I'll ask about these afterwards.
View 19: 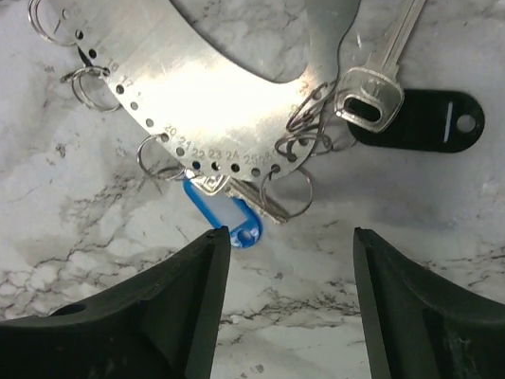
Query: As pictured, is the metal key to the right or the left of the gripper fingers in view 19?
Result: Right.
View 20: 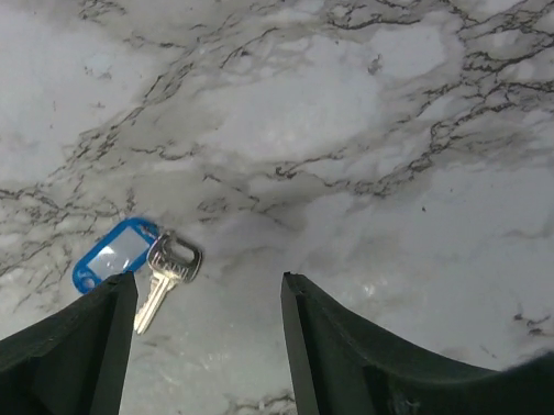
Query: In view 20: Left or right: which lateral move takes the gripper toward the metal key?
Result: Left.
